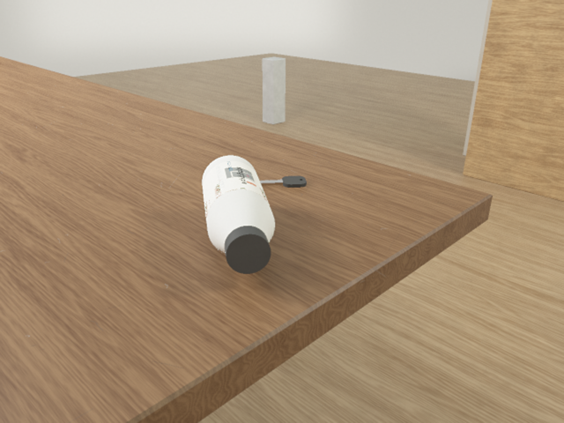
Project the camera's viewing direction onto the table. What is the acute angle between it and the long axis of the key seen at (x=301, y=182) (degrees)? 83°
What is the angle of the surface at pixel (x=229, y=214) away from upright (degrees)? 53°
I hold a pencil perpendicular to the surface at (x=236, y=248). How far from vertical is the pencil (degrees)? 90°
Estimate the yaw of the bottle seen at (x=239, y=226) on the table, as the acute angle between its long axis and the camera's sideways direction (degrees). 79°
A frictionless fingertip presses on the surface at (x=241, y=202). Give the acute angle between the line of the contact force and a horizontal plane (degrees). 66°
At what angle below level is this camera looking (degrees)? 25°
